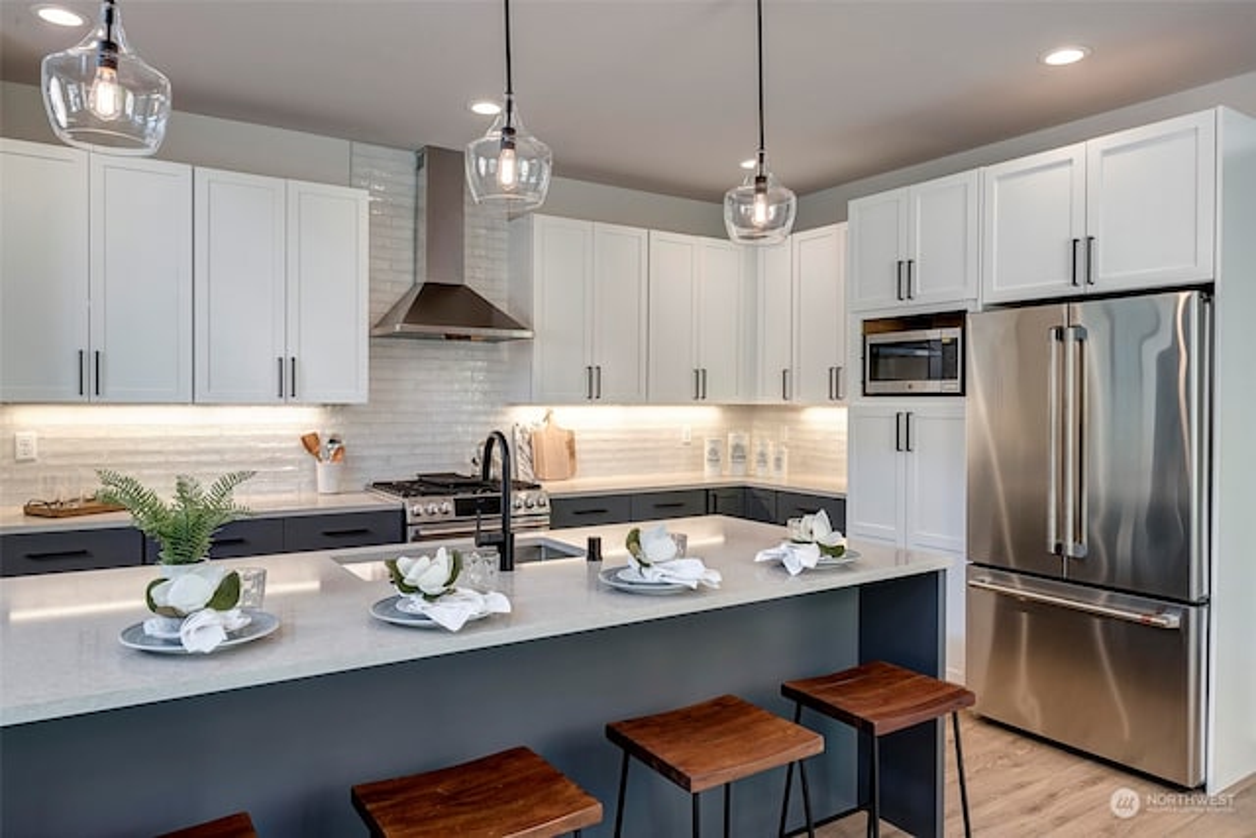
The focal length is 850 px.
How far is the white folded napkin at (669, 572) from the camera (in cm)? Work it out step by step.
Edges: (629, 565), (722, 577)
True span ≈ 22.5 cm
Span in the image = √((722 - 629)² + (577 - 565)²) = 94 px
Distance = focal length × true span / span in the image = 850 × 22.5 / 94 = 203.5 cm
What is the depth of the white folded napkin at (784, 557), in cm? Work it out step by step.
Edges: (755, 555), (818, 560)
True span ≈ 17.3 cm
Span in the image = √((818 - 755)² + (560 - 555)²) = 63 px
Distance = focal length × true span / span in the image = 850 × 17.3 / 63 = 233.4 cm
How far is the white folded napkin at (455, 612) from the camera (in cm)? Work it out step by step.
Edges: (399, 607), (507, 597)
True span ≈ 22.2 cm
Span in the image = √((507 - 399)² + (607 - 597)²) = 108 px
Distance = focal length × true span / span in the image = 850 × 22.2 / 108 = 174.7 cm
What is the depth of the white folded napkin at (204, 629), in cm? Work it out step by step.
Edges: (144, 633), (250, 617)
True span ≈ 19.2 cm
Span in the image = √((250 - 144)² + (633 - 617)²) = 107 px
Distance = focal length × true span / span in the image = 850 × 19.2 / 107 = 152.5 cm
